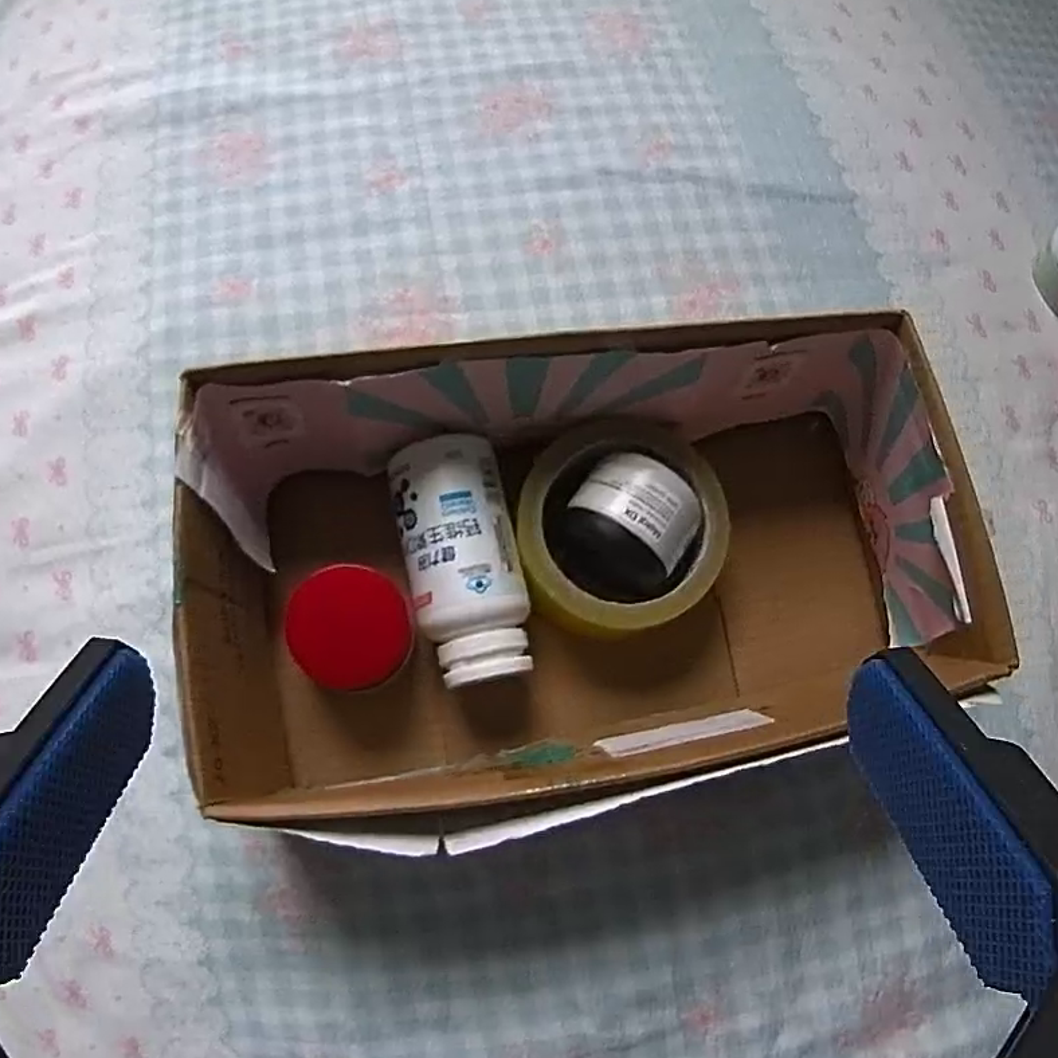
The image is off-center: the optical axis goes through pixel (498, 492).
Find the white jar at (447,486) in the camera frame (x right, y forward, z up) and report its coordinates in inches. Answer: [-0.9, 13.9, -1.2]
